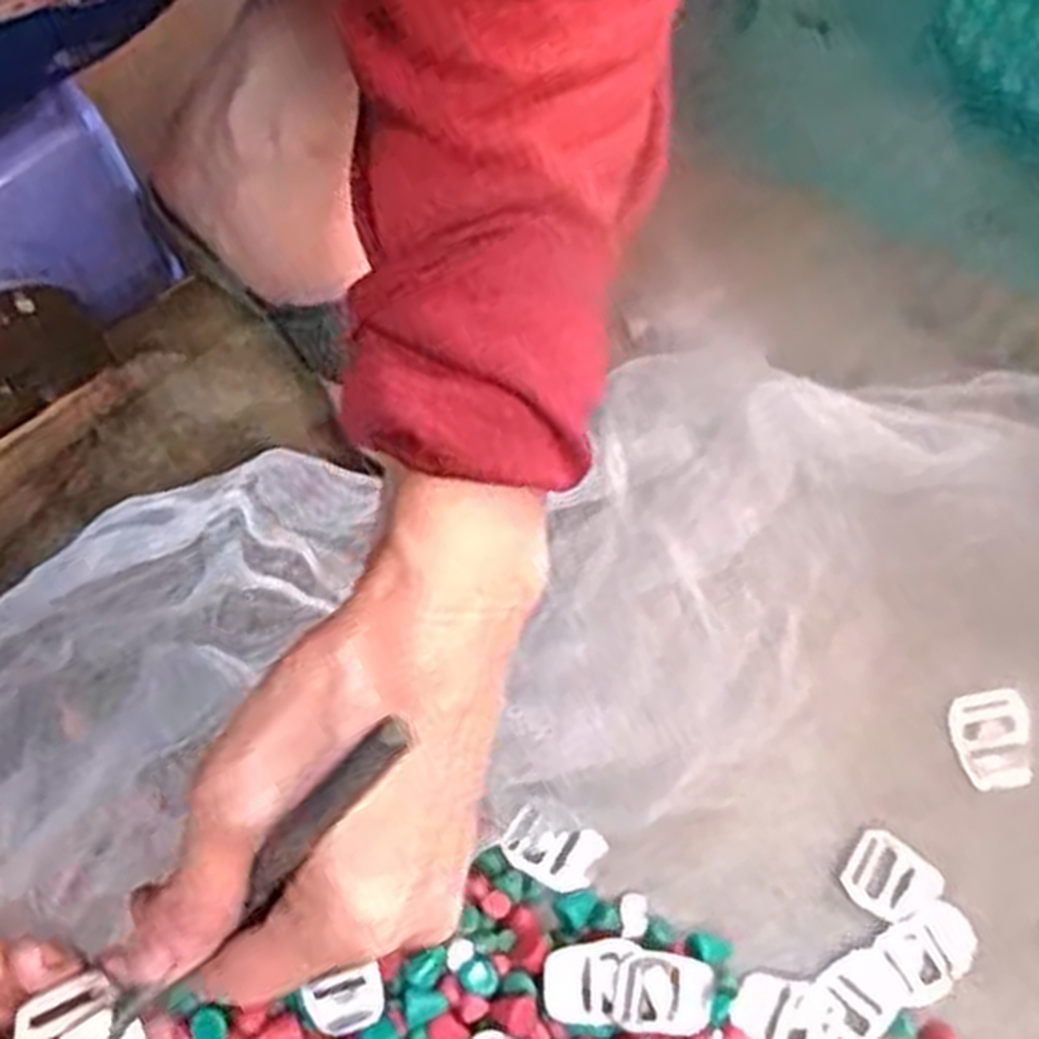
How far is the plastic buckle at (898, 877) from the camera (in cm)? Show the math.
Edges: (859, 836), (942, 897)
Physical size ≈ 4.0 cm
Size in the image = √((942 − 859)² + (897 − 836)²) = 103 px
Focal length ≈ 1290 px
Distance = focal length × physical size ÷ size in the image = 1290 × 4.0 ÷ 103 = 50.1 cm
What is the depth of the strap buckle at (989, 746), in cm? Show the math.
Edges: (989, 689), (989, 792)
Physical size ≈ 4.1 cm
Size in the image = 792 − 689 = 103 px
Distance = focal length × physical size ÷ size in the image = 1290 × 4.1 ÷ 103 = 51.3 cm
